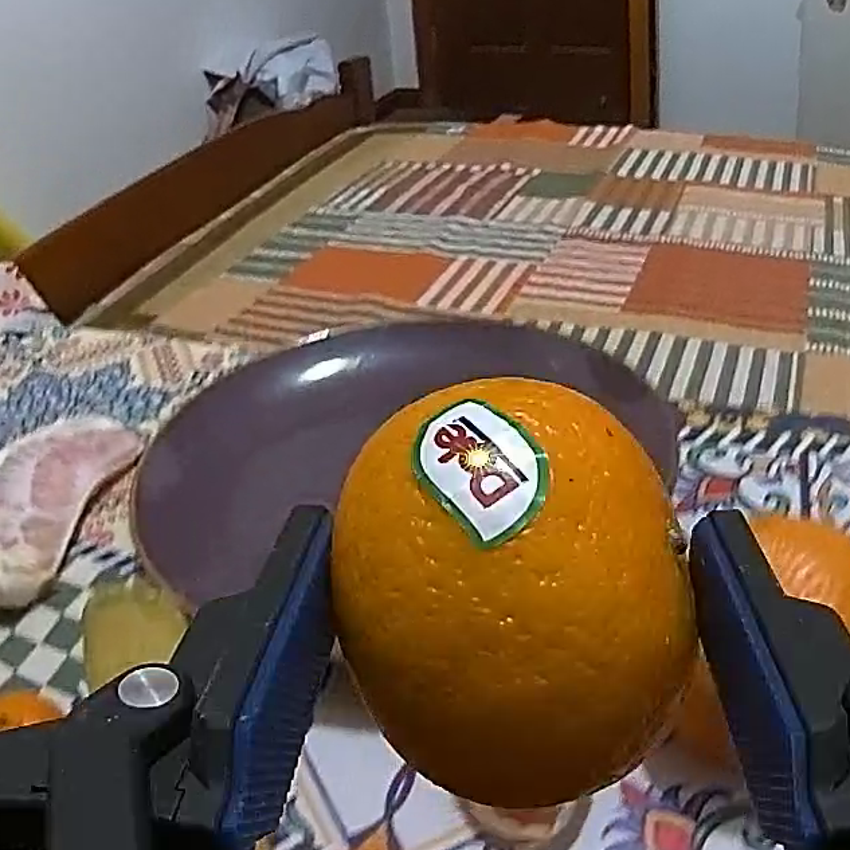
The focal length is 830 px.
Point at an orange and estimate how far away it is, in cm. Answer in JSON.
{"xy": [516, 627], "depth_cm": 8.9}
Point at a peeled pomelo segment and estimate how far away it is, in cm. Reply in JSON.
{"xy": [15, 525], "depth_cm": 26.6}
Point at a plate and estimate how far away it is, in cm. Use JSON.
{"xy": [269, 441], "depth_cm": 32.2}
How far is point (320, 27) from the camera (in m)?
2.430
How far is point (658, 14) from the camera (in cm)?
202.8
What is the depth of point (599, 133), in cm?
133.9
